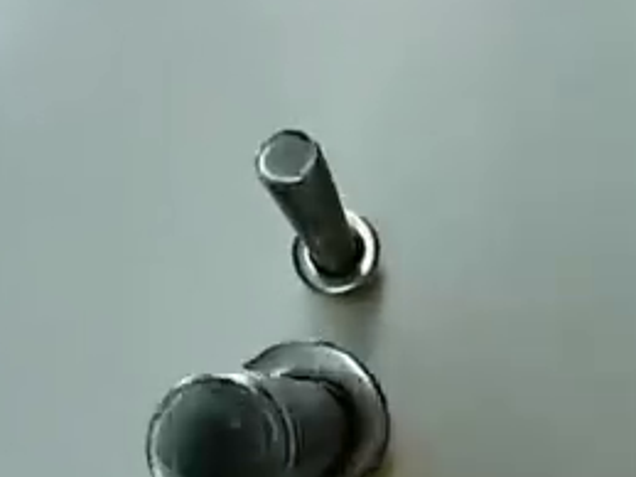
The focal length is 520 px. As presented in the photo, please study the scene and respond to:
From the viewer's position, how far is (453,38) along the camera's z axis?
0.490 ft

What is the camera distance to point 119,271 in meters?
0.145

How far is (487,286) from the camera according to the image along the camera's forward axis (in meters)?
0.125

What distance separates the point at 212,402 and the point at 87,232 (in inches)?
4.42

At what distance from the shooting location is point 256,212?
0.467 feet

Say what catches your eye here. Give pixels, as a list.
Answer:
- larger stud (261, 433)

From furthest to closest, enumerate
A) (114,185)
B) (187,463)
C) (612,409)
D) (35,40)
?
(35,40)
(114,185)
(612,409)
(187,463)

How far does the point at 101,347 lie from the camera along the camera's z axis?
0.457 ft

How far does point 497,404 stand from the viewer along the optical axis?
11.5 centimetres

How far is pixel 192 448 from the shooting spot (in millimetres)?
58

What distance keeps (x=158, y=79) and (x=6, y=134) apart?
6.8cm

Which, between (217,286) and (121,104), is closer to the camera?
(217,286)

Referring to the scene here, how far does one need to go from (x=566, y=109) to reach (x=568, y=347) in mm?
69

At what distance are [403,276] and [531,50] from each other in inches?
3.29

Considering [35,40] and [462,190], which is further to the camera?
[35,40]

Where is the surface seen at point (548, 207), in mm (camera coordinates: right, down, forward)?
(60, -11, 128)

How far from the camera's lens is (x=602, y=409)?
0.361ft

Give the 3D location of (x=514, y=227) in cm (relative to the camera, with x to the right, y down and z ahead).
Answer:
(5.0, -0.5, 12.8)
